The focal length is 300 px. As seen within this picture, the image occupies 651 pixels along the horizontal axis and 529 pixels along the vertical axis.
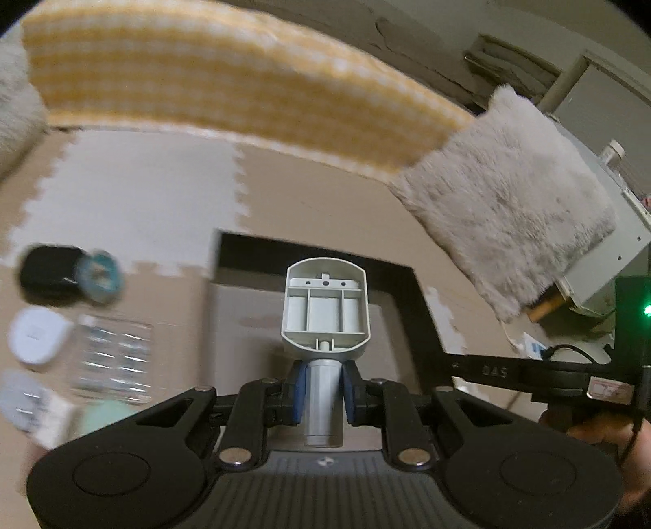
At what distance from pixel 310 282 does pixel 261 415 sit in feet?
0.308

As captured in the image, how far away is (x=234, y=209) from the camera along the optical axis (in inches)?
14.12

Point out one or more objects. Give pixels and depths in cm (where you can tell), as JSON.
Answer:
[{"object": "teal tape roll", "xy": [100, 275], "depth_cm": 21.0}, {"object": "clear blister pack", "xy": [114, 358]}, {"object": "black box", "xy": [423, 309], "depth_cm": 28.5}, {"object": "black case", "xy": [49, 273]}]

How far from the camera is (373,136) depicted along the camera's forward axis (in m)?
0.499

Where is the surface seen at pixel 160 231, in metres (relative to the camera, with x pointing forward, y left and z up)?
(0.288, 0.176, 0.069)

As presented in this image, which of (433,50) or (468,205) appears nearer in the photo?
(468,205)

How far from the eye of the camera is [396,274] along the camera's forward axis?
1.014ft

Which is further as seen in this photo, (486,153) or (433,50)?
(433,50)

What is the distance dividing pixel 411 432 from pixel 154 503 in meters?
0.062

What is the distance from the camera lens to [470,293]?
19.52 inches

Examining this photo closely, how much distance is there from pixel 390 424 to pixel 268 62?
45.5 centimetres

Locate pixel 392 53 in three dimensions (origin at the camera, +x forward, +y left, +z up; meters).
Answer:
(1.200, -0.361, 1.286)

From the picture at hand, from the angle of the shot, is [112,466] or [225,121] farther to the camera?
[225,121]

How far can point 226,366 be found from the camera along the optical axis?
0.778ft

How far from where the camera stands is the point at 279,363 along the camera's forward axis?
0.260 metres

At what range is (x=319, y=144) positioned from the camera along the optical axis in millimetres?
508

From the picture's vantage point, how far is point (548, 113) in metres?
1.081

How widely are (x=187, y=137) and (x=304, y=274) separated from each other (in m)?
0.411
